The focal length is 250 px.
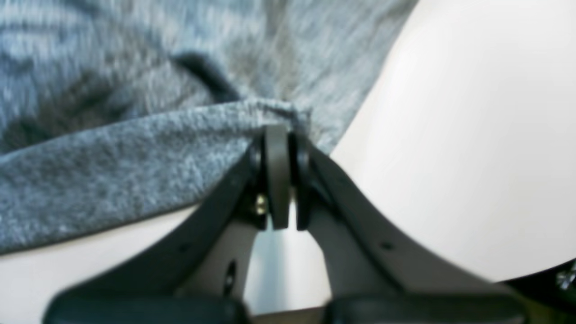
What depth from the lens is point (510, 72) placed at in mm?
175

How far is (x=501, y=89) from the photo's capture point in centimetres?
17.4

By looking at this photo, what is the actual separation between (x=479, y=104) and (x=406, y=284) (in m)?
0.177

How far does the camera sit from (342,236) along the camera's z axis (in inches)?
2.68

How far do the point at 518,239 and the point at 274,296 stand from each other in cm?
18.1

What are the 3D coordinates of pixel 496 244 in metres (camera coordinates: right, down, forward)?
(0.147, 0.058, 0.174)

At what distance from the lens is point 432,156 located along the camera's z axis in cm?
16.1

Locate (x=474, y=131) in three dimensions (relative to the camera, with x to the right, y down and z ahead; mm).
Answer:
(128, -21, 169)

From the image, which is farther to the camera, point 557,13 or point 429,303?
point 557,13

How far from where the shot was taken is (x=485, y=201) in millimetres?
171

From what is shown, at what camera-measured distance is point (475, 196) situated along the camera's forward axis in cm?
16.9

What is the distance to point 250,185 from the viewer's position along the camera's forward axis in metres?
0.086

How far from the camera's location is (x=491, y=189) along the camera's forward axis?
17.2 cm

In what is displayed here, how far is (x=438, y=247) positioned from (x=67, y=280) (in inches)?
8.58

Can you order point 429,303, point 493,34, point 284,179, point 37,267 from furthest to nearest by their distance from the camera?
point 493,34 → point 37,267 → point 284,179 → point 429,303

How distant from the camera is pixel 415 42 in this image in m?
0.158

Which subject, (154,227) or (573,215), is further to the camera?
(573,215)

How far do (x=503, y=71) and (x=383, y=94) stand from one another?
0.327 ft

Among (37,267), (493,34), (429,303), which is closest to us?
(429,303)

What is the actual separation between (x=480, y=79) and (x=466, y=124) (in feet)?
0.112

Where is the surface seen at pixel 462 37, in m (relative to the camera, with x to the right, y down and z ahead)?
(0.118, -0.085, 0.166)

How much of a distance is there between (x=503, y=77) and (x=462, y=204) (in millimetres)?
96
